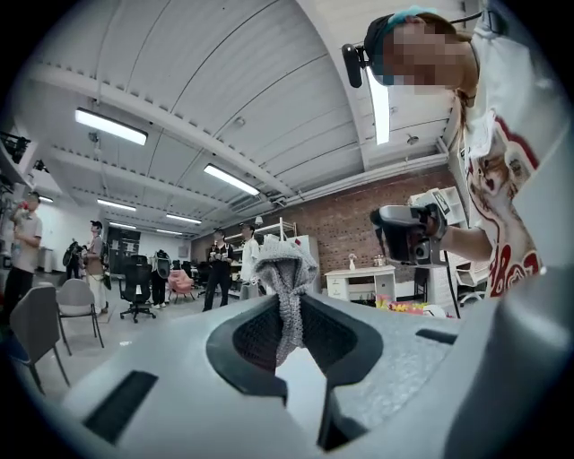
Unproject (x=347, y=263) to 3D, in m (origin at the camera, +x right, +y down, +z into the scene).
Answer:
(1.314, 0.781, 2.820)

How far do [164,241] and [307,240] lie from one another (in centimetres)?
564.5

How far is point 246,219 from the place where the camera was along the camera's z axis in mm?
4729

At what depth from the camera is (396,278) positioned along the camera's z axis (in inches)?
84.87

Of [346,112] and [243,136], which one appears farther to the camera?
[243,136]

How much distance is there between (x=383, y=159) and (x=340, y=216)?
64.75 inches

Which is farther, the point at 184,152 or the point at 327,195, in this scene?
the point at 327,195

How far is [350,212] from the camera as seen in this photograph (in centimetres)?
293.5

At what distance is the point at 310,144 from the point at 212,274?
3023 mm

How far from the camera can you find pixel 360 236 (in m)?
2.755

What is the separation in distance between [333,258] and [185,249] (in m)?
5.750

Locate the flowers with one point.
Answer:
(407,306)

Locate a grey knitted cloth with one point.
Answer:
(287, 277)

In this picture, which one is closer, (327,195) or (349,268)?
(349,268)

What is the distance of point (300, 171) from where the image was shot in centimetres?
294.5

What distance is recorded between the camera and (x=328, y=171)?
297.3 cm

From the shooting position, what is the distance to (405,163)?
2029 millimetres

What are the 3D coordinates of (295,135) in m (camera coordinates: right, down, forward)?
(0.120, -1.514, 1.976)

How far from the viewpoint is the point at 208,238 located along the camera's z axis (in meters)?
4.842
